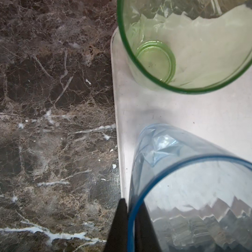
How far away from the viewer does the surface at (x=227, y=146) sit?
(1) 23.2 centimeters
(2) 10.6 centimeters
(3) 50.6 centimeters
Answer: (1) 23.2 centimeters
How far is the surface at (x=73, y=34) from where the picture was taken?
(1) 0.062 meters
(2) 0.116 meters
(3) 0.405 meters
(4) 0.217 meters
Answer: (4) 0.217 meters
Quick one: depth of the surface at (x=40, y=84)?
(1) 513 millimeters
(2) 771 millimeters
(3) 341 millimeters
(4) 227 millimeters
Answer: (4) 227 millimeters
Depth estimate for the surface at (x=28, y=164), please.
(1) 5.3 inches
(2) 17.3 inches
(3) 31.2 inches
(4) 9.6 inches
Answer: (4) 9.6 inches
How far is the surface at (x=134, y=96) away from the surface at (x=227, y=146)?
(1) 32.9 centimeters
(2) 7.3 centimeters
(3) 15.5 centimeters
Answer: (3) 15.5 centimeters
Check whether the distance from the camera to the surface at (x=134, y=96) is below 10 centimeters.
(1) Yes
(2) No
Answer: (2) No
